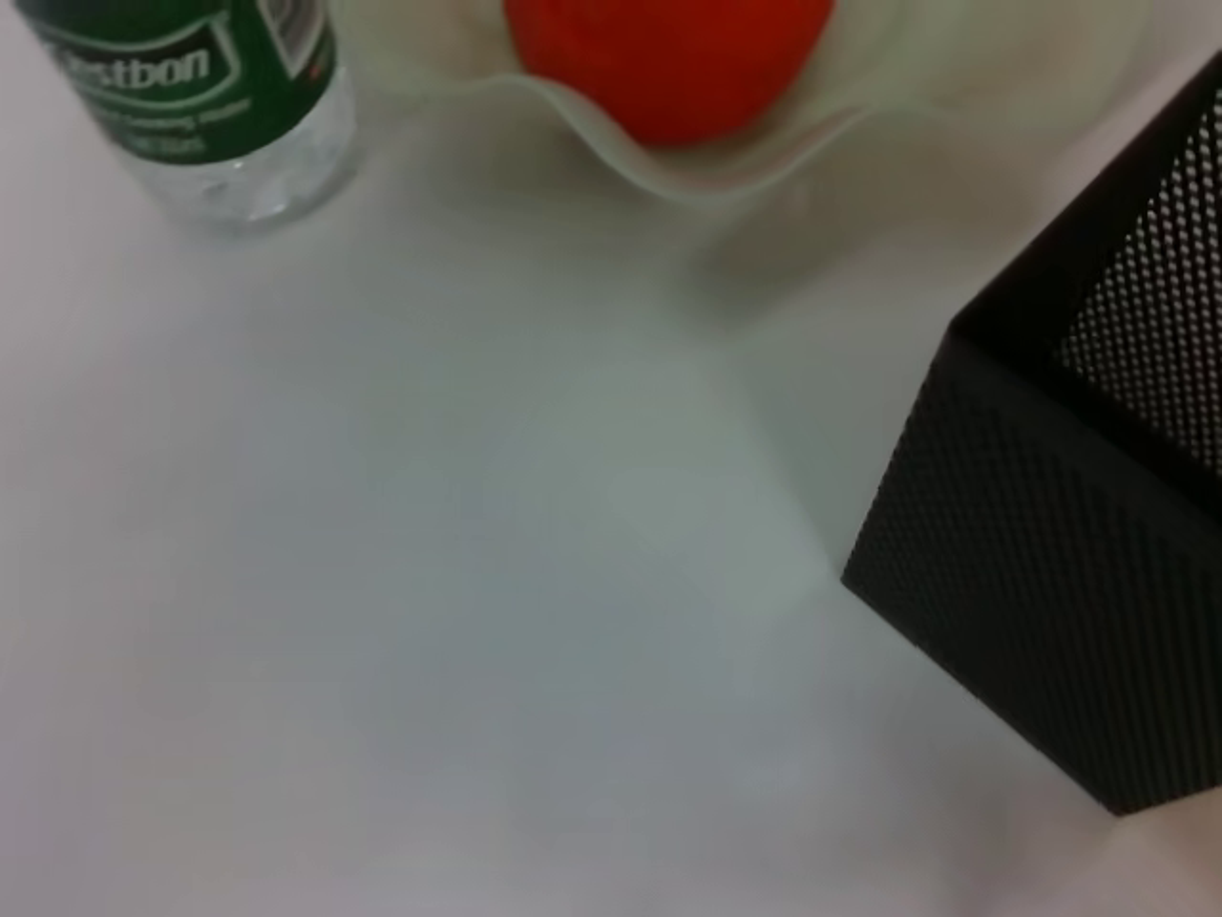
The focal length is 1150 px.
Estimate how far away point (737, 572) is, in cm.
25.4
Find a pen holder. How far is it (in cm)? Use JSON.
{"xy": [1072, 553], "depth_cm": 17.1}
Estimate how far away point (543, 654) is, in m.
0.249
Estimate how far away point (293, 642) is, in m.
0.252
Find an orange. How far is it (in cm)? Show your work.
Pixel: (669, 58)
Endpoints: (531, 74), (797, 74)
Apparent size = 797 - 531 = 266 px
Real size: about 6.4 cm
Distance from the camera = focal length * real size / apparent size = 1150 * 6.4 / 266 = 27.7 cm
